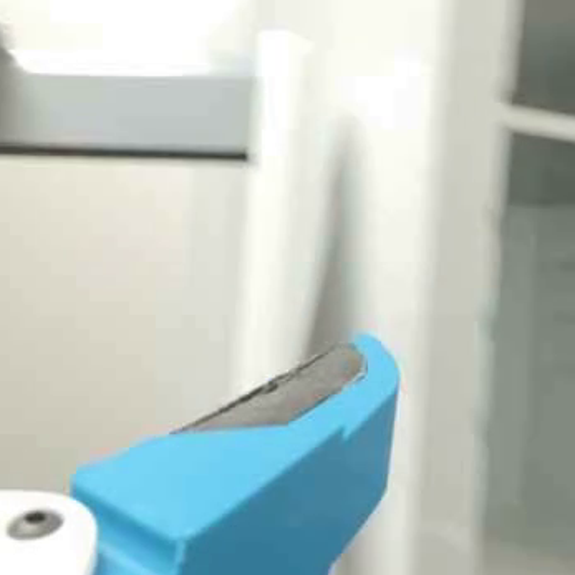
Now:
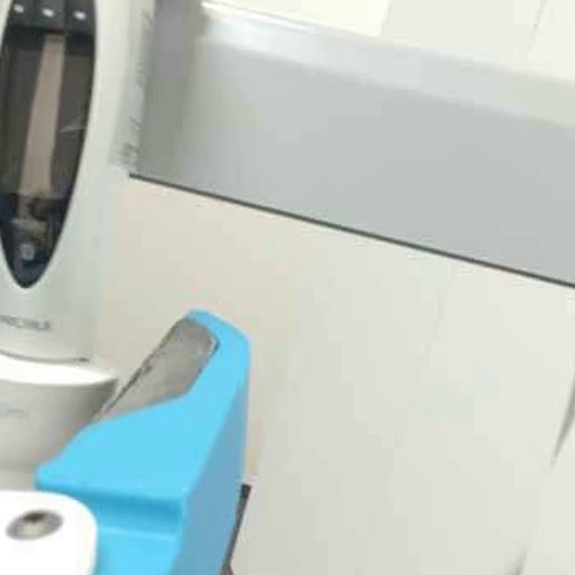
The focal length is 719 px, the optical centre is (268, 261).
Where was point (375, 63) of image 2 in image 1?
[106, 64]
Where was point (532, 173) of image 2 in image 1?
[196, 102]
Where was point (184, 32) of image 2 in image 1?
[1, 67]
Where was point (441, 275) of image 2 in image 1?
[243, 239]
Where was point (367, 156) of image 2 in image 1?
[109, 110]
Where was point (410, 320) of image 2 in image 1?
[234, 280]
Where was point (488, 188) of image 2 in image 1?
[175, 114]
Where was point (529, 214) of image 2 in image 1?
[198, 123]
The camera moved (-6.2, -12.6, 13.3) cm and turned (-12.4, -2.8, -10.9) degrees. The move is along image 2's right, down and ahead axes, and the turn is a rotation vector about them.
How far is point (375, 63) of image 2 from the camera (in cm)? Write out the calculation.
In image 1: (106, 64)
Lens distortion: small
Without the rotation = (106, 64) rotated by (12.4, 2.8, 10.9) degrees = (188, -140)
Shift in y = -140 - 63 = -203 px
Pixels from centre = -140 - 261 = -401 px
Depth = (focal length × move down - pixels from centre × move ahead) / shift = (719 × (-12.6) - (-401) × 13.3) / (-203) = (-9059.4 - (-5333.3)) / (-203) = -3726.1 / (-203) = 18.4 cm
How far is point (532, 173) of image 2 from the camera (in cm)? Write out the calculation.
In image 1: (196, 102)
Lens distortion: small
Without the rotation = (196, 102) rotated by (12.4, 2.8, 10.9) degrees = (276, -79)
Shift in x = 276 - 532 = -256 px
Pixels from centre = 276 - 268 = 8 px
Depth = (focal length × move right - pixels from centre × move ahead) / shift = (719 × (-6.2) - 8 × 13.3) / (-256) = (-4457.8 - 106.4) / (-256) = -4564.2 / (-256) = 17.8 cm
